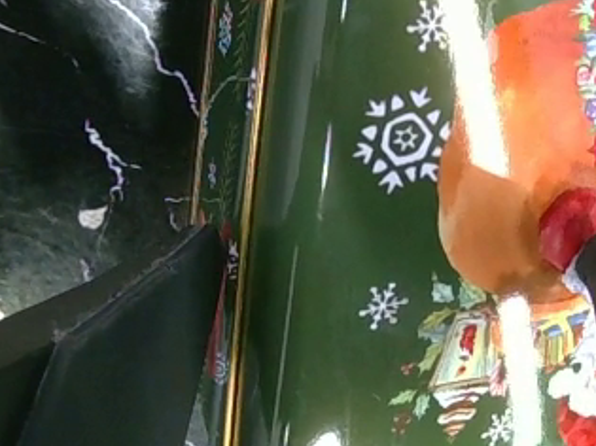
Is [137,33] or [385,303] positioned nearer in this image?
[385,303]

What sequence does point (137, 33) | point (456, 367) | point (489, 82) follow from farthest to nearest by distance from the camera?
point (137, 33), point (456, 367), point (489, 82)

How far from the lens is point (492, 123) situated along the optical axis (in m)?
0.128

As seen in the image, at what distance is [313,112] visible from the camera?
0.118 meters

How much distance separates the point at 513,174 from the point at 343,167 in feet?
0.113

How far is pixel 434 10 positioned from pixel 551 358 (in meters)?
0.081

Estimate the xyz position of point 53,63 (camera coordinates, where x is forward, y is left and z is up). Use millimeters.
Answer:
(167, 52, 35)

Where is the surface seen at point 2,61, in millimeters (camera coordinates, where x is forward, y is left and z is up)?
(164, 61, 34)

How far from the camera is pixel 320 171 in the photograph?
121mm

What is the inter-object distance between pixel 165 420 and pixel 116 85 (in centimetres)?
8.1

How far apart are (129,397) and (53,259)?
0.273 ft

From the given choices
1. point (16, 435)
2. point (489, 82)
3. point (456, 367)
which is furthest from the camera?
point (456, 367)

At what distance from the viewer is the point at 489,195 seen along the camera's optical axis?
0.438ft

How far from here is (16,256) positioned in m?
0.181

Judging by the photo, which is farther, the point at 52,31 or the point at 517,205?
the point at 52,31

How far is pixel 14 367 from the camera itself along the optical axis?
84 mm

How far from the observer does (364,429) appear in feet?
0.469

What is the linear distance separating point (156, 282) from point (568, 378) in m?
0.093

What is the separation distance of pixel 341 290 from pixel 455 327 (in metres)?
0.027

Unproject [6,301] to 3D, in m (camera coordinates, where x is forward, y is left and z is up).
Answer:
(0.185, 0.066, -0.018)

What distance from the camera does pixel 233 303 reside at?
138 millimetres

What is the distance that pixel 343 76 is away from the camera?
116 mm

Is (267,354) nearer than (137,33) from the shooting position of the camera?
Yes
